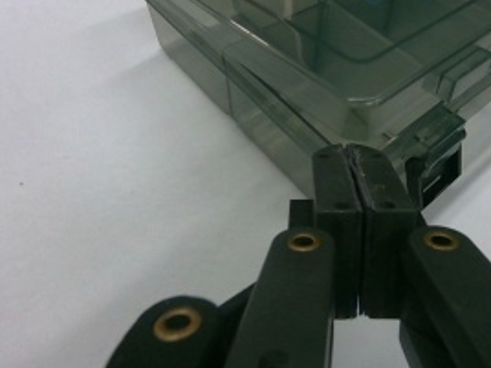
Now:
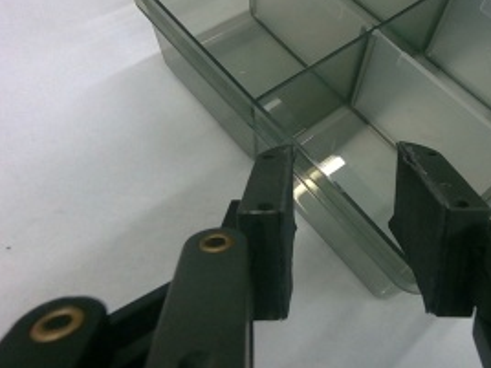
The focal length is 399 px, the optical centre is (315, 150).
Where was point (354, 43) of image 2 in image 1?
[313, 13]
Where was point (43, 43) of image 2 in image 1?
[58, 34]
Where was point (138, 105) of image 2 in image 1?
[136, 80]
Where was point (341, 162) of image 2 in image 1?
hidden
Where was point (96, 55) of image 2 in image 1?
[102, 43]
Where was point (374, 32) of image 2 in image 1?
[330, 5]
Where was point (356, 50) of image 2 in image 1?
[316, 21]
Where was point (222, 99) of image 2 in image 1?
[205, 63]
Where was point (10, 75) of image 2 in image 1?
[29, 59]
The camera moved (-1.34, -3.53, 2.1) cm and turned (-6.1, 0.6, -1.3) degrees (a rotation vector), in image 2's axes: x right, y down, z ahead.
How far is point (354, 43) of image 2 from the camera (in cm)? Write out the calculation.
Same point in image 1: (313, 13)
Lens distortion: small
Without the rotation = (313, 13) rotated by (6.1, -0.6, 1.3) degrees = (312, -37)
Shift in y = -37 - 43 = -80 px
Pixels from centre = -37 - 150 = -187 px
Depth = (focal length * move down - pixels from centre * move ahead) / shift = (399 * (-3.53) - (-187) * 2.1) / (-80) = (-1408.47 - (-392.7)) / (-80) = -1015.77 / (-80) = 12.7 cm
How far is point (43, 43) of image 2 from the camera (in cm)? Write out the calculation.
Same point in image 1: (58, 34)
Lens distortion: small
Without the rotation = (58, 34) rotated by (6.1, -0.6, 1.3) degrees = (45, -21)
Shift in y = -21 - 43 = -64 px
Pixels from centre = -21 - 150 = -171 px
Depth = (focal length * move down - pixels from centre * move ahead) / shift = (399 * (-3.53) - (-171) * 2.1) / (-64) = (-1408.47 - (-359.1)) / (-64) = -1049.37 / (-64) = 16.4 cm
